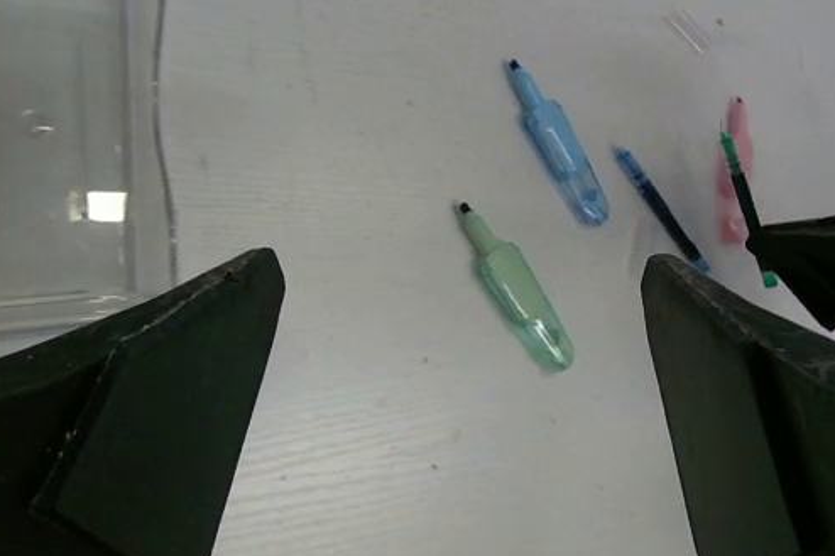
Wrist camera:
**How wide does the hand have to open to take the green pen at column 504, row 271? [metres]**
roughly 0.027 m

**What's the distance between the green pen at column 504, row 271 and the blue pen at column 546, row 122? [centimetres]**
roughly 9.4 cm

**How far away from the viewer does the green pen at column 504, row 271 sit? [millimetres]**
roughly 369 mm

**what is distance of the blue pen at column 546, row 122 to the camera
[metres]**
roughly 0.399 m

